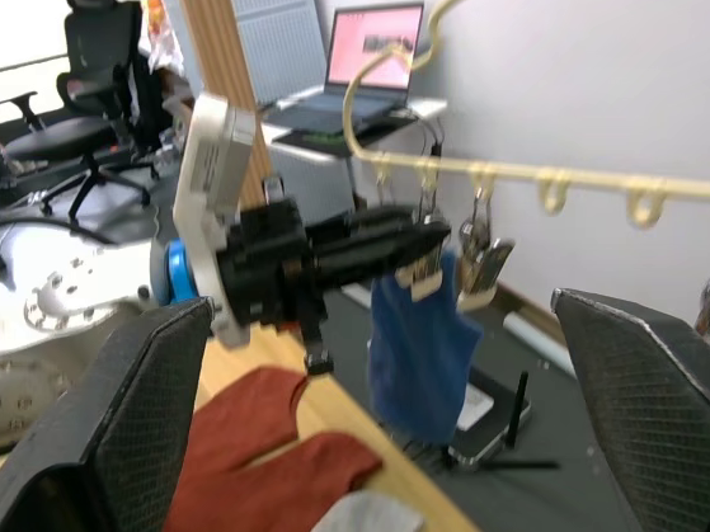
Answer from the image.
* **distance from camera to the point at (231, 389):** 18.3 inches.
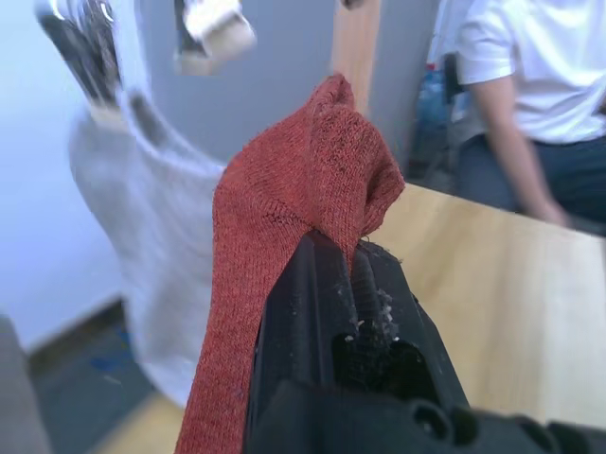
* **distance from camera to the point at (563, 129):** 34.8 inches.
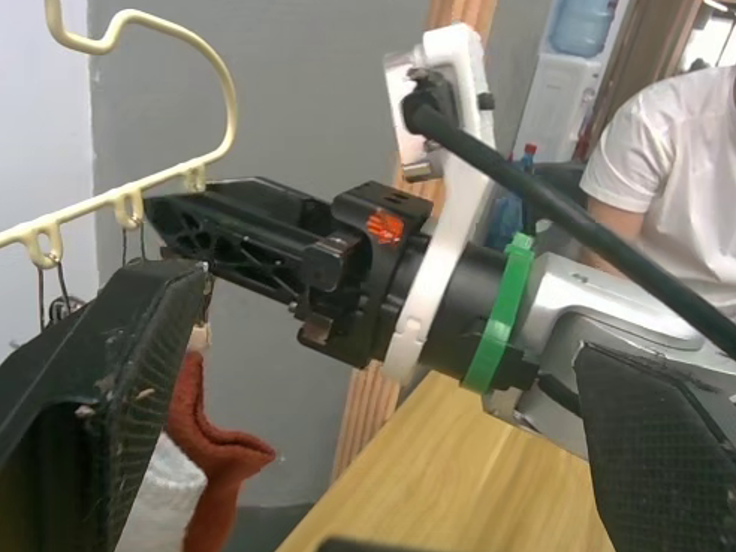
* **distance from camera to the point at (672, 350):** 7.0 inches.
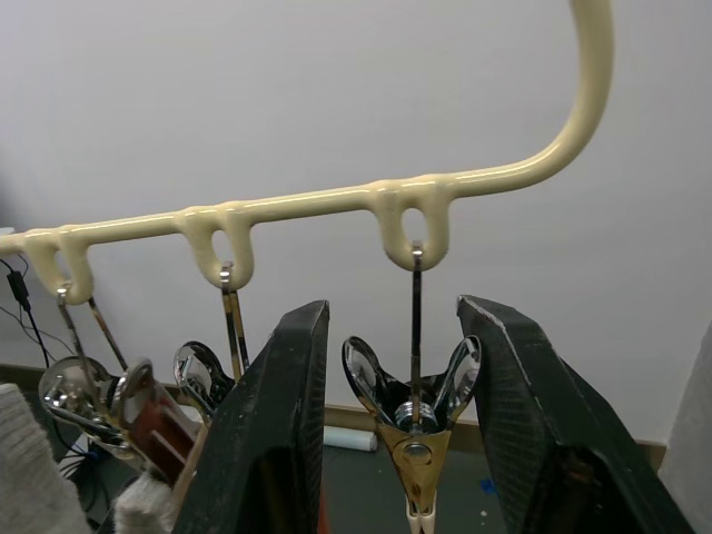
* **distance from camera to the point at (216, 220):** 4.4 inches.
